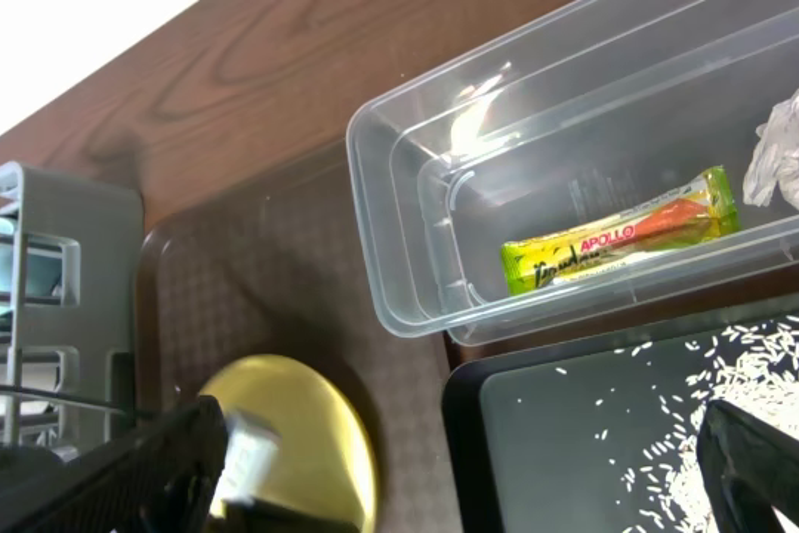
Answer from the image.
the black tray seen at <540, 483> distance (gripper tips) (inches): 8.9
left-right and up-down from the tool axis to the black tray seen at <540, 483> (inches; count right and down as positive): 2.0, 6.8
